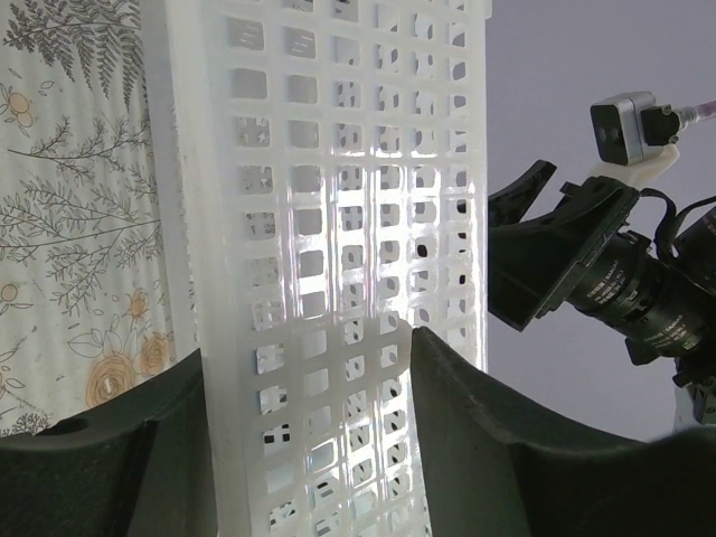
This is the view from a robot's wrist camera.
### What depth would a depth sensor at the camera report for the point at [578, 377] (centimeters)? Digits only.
73.9

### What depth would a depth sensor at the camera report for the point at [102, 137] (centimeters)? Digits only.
27.8

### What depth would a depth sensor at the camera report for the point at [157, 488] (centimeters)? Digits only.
7.2

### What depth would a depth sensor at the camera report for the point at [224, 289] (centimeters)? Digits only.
10.1

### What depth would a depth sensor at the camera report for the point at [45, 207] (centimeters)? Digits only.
24.0

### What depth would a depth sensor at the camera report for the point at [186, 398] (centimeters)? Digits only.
8.8

